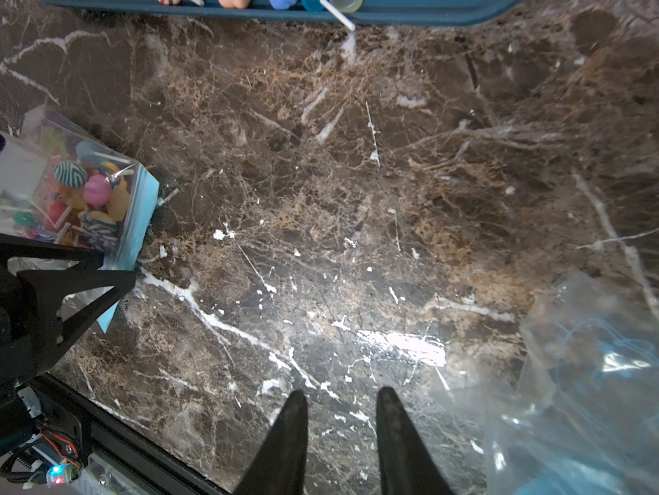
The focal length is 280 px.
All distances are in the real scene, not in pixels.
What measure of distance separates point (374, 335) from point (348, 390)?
0.145 ft

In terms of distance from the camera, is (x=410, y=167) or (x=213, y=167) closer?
(x=410, y=167)

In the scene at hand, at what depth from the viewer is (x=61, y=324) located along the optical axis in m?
0.197

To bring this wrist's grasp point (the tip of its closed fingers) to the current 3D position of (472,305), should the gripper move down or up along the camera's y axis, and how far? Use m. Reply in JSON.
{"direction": "up", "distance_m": 0.020}

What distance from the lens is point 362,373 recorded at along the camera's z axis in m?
0.186

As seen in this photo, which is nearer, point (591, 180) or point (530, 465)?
point (591, 180)

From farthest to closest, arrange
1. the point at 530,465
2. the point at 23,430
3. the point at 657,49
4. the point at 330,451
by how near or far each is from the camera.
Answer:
the point at 23,430 → the point at 330,451 → the point at 530,465 → the point at 657,49

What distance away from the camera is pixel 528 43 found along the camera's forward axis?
0.126 meters

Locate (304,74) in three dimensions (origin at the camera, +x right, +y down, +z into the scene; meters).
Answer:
(-0.015, -0.099, 0.170)

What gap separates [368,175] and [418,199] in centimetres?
3.2

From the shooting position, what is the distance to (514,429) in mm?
154

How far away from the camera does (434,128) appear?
0.481ft

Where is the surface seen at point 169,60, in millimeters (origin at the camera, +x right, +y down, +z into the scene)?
(-117, -127, 207)

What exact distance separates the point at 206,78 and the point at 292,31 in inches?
2.79

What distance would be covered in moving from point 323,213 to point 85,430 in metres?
0.368

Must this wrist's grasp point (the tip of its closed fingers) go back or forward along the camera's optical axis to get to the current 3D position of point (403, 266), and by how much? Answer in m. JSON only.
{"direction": "forward", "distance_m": 0.069}

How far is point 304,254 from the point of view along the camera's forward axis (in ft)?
0.620

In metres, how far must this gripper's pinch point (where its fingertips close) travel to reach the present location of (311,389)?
0.119

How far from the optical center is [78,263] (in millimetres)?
247

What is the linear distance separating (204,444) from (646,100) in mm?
370

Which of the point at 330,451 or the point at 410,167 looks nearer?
the point at 410,167

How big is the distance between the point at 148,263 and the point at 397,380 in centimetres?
22.5

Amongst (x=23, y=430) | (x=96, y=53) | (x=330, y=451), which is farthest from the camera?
(x=23, y=430)

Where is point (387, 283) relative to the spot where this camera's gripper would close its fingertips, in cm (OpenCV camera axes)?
(3.2, -2.9, 7.4)

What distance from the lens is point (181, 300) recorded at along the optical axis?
241 millimetres

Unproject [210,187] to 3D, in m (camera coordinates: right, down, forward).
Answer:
(-0.088, -0.042, 0.210)

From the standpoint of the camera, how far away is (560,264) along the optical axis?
0.134 m
